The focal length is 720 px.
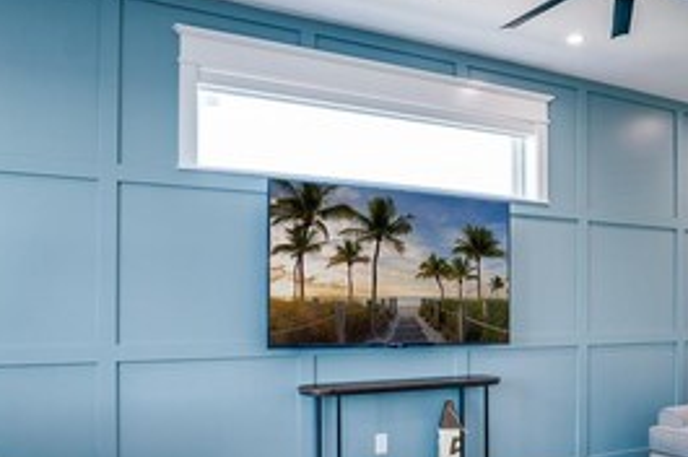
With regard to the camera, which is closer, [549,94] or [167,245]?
[167,245]

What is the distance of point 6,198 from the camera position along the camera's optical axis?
3.70m

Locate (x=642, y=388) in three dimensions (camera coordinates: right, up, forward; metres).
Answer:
(2.31, -1.22, 5.17)

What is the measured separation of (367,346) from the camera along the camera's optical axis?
13.8 ft

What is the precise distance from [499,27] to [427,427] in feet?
7.99

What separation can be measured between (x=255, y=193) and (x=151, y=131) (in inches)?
23.7

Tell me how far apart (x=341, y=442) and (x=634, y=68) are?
3191mm

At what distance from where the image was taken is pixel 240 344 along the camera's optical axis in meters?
4.02

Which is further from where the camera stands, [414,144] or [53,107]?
[414,144]

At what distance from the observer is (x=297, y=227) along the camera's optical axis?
13.4 feet

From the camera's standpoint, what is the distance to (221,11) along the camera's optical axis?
418cm

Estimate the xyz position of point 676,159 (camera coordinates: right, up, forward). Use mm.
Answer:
(2645, 540, 5516)

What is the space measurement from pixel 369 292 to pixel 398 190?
0.63m

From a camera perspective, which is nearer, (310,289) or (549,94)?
(310,289)

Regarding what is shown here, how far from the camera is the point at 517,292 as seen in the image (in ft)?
15.6

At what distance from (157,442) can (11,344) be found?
832 mm

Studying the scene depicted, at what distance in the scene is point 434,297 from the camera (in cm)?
439

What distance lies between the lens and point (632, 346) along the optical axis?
5159 millimetres

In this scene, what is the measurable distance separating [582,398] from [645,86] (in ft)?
7.74

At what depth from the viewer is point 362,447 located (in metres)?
4.20

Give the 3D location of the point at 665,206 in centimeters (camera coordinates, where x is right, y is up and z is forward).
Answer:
(253, 17, 541)
